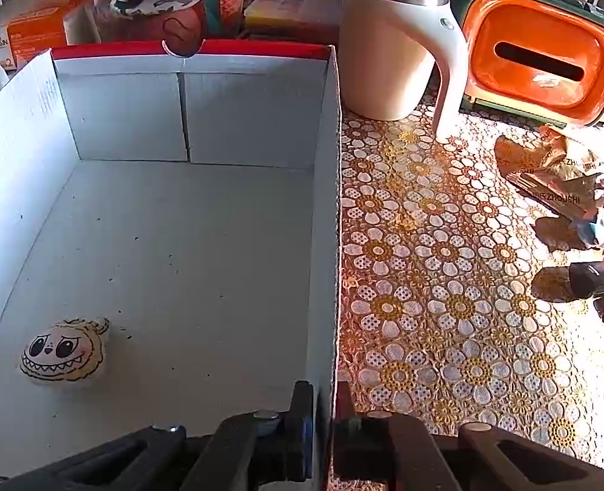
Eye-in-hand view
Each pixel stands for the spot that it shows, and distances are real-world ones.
Find the distance between the point at (91, 434) and the point at (506, 253). 30.0cm
What's the camera's distance to the point at (289, 77)? 28.1cm
Camera distance of the point at (401, 307)? 27.7cm
What depth would a depth sensor at the camera report for the point at (91, 434)? 20.5cm
Which is further into the scene, the point at (24, 401) or the point at (577, 3)? The point at (577, 3)
ok so the point at (209, 307) and the point at (506, 253), which one is further away from the camera in this shot The point at (506, 253)
